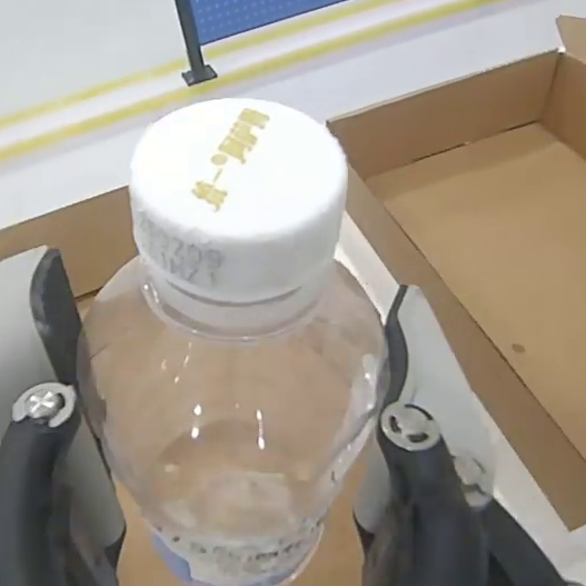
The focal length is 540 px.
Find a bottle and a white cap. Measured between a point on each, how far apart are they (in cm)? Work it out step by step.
Bottle: pixel (234, 370), depth: about 9.5 cm
White cap: pixel (238, 187), depth: about 7.9 cm
Difference across the image: about 3.0 cm
Depth difference = 9.5 - 7.9 = 1.6 cm
Distance = sqrt(difference across the image^2 + depth difference^2) = sqrt(3.0^2 + 1.6^2) = 3.4 cm
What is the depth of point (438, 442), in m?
0.090
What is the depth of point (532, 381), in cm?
31.5
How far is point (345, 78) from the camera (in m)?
2.124
